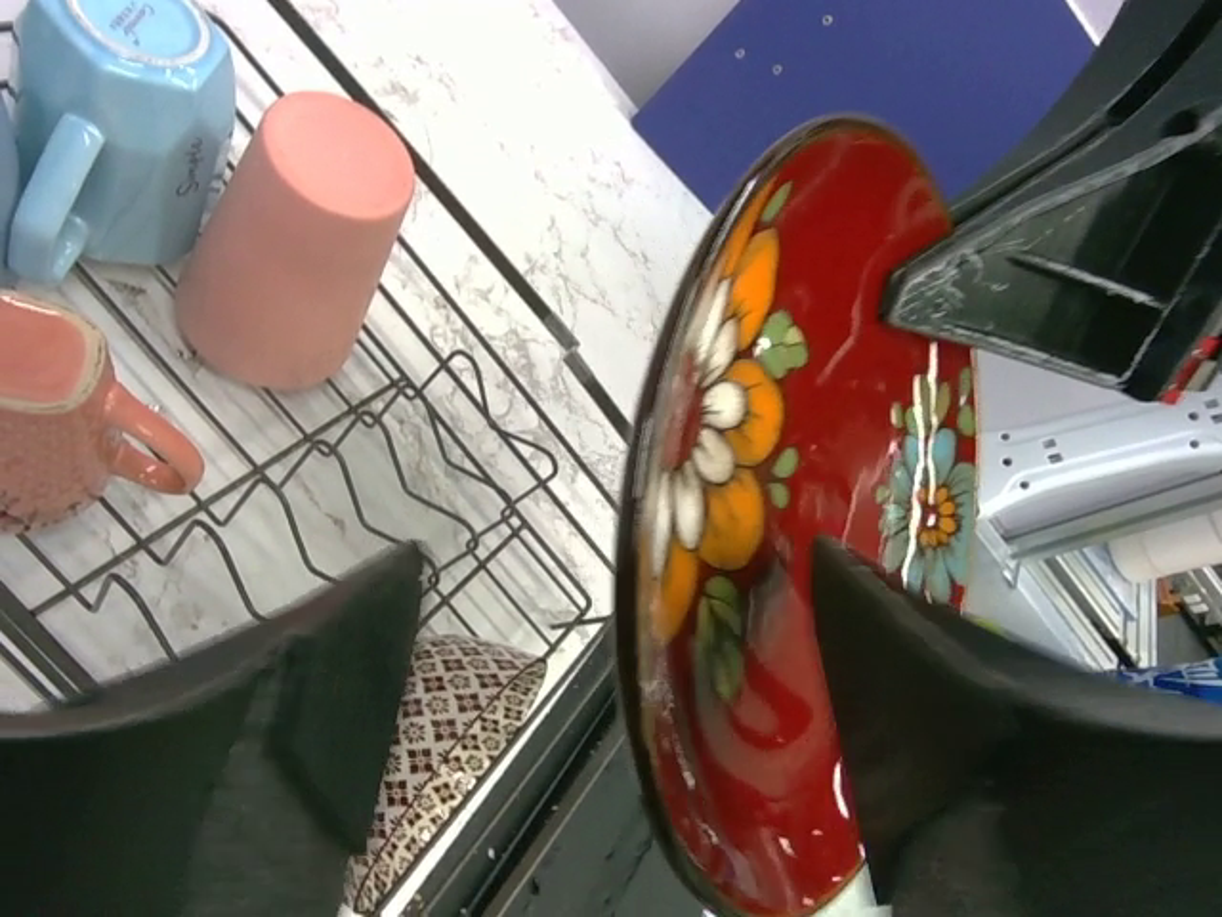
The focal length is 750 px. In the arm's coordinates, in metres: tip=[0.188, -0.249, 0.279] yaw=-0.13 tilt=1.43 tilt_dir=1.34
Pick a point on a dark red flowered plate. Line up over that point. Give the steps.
Dark red flowered plate: at (795, 421)
Spot straight below the gripper: (613, 554)
Offset right in the image: about 0.025 m
Offset up in the image: about 0.025 m
Image right, in the arm's axes = (cos(yaw), sin(yaw)) = (cos(-0.13), sin(-0.13)) = (0.992, -0.130)
Image up, in the arm's axes = (-sin(yaw), cos(yaw)) = (0.130, 0.992)
Move = offset right * image right + offset up * image up = 0.025 * (0.992, -0.130) + 0.025 * (0.130, 0.992) = (0.028, 0.022) m
Target = tip + move = (0.188, -0.249) + (0.028, 0.022) = (0.216, -0.227) m
Length of the move = sqrt(0.028^2 + 0.022^2) = 0.036 m
Lined up before the move (within 0.02 m)? 0.036 >= 0.02, so no
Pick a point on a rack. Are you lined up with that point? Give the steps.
Rack: at (434, 444)
Spot straight below the gripper: (613, 554)
Offset right in the image: about 0.049 m (measured parallel to the ground, though from here the point appears left of the landing spot)
Offset up in the image: about 0.173 m
Image right, in the arm's axes = (cos(yaw), sin(yaw)) = (cos(-0.13), sin(-0.13)) = (0.992, -0.130)
Image up, in the arm's axes = (-sin(yaw), cos(yaw)) = (0.130, 0.992)
Move = offset right * image right + offset up * image up = 0.049 * (0.992, -0.130) + 0.173 * (0.130, 0.992) = (0.071, 0.165) m
Target = tip + move = (0.188, -0.249) + (0.071, 0.165) = (0.259, -0.084) m
Length of the move = sqrt(0.071^2 + 0.165^2) = 0.180 m
Lined up (within 0.02 m)? 0.180 >= 0.02, so no
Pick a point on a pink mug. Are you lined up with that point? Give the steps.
Pink mug: at (69, 419)
Spot straight below the gripper: (613, 554)
Offset right in the image: about -0.111 m
Offset up in the image: about 0.076 m
Image right, in the arm's axes = (cos(yaw), sin(yaw)) = (cos(-0.13), sin(-0.13)) = (0.992, -0.130)
Image up, in the arm's axes = (-sin(yaw), cos(yaw)) = (0.130, 0.992)
Move = offset right * image right + offset up * image up = -0.111 * (0.992, -0.130) + 0.076 * (0.130, 0.992) = (-0.100, 0.090) m
Target = tip + move = (0.188, -0.249) + (-0.100, 0.090) = (0.088, -0.159) m
Length of the move = sqrt((-0.100)^2 + 0.090^2) = 0.135 m
Lined up (within 0.02 m)? 0.135 >= 0.02, so no
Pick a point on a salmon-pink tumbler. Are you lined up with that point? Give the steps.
Salmon-pink tumbler: at (281, 276)
Spot straight below the gripper: (613, 554)
Offset right in the image: about -0.063 m
Offset up in the image: about 0.163 m
Image right, in the arm's axes = (cos(yaw), sin(yaw)) = (cos(-0.13), sin(-0.13)) = (0.992, -0.130)
Image up, in the arm's axes = (-sin(yaw), cos(yaw)) = (0.130, 0.992)
Move = offset right * image right + offset up * image up = -0.063 * (0.992, -0.130) + 0.163 * (0.130, 0.992) = (-0.041, 0.170) m
Target = tip + move = (0.188, -0.249) + (-0.041, 0.170) = (0.147, -0.079) m
Length of the move = sqrt((-0.041)^2 + 0.170^2) = 0.175 m
Lined up (within 0.02 m)? 0.175 >= 0.02, so no
